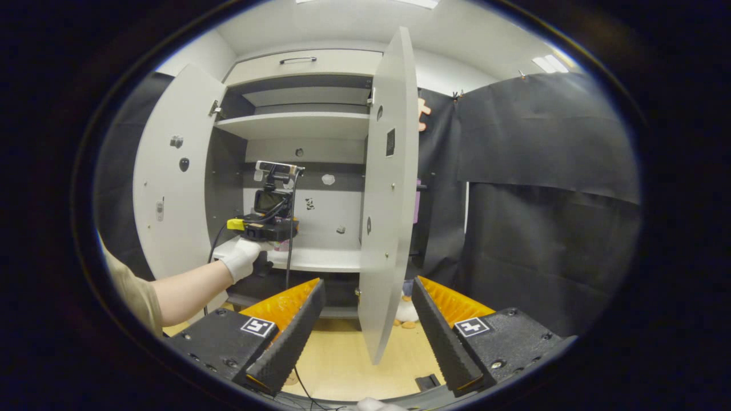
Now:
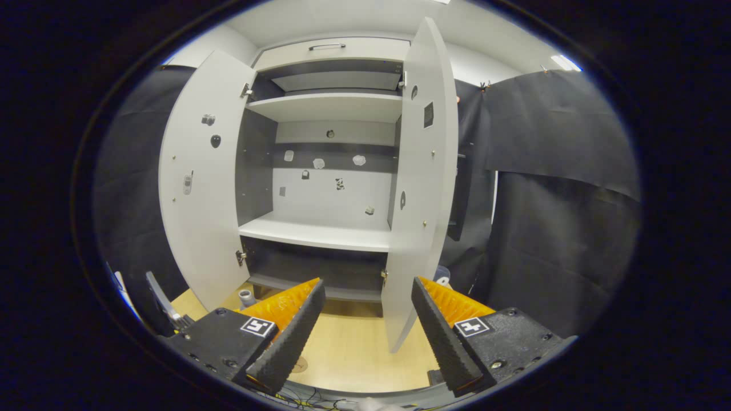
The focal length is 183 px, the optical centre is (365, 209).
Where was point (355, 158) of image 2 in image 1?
[324, 178]
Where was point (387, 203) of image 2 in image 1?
[358, 221]
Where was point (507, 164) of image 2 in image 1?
[478, 174]
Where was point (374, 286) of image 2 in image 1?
[351, 303]
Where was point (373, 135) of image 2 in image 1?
[342, 153]
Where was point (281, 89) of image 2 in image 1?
[251, 104]
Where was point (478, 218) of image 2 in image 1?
[451, 228]
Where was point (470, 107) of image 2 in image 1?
[442, 118]
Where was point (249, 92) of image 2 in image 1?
[218, 110]
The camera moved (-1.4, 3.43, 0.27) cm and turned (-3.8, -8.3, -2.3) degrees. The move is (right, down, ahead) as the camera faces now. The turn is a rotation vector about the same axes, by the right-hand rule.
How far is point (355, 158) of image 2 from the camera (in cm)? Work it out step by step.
In image 1: (324, 178)
Lens distortion: too large to triangulate
Depth by eye ≈ 70.7 cm
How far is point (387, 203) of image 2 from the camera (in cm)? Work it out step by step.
In image 1: (358, 221)
Lens distortion: small
Without the rotation = (358, 221) rotated by (3.8, 8.3, 2.3) degrees = (384, 209)
Shift in y = 209 − 203 = 6 px, too small to triangulate
Depth by eye ≈ 75.0 cm
